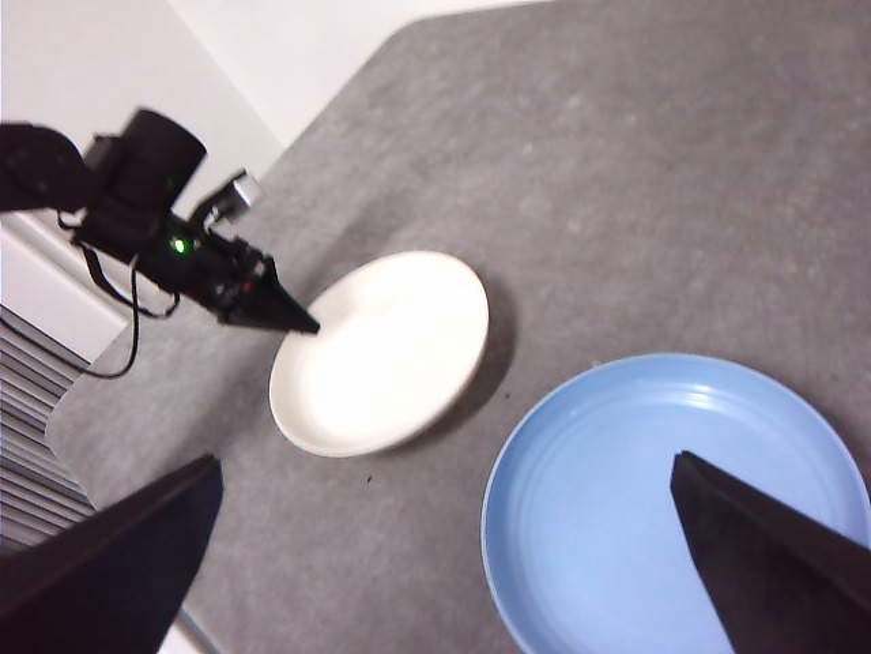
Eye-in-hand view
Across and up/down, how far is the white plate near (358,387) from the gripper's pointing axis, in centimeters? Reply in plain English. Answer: In the end effector's frame, pointing the fingers straight at the white plate near (358,387) calls for a shift of 7.3 cm to the left and 15.9 cm down.
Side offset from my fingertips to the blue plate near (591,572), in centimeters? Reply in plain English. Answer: To line the gripper up with the blue plate near (591,572), it needs to move 8.0 cm to the right.
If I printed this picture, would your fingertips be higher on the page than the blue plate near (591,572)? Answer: Yes.
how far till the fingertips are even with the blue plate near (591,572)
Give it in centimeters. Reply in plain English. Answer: Along the gripper's pointing direction, the blue plate near (591,572) lies ahead of the fingertips by 16.6 cm.
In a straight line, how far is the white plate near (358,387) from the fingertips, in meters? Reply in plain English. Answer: Right now, the white plate near (358,387) is 0.390 m from the gripper tips.
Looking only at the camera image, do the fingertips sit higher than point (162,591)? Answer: Yes.
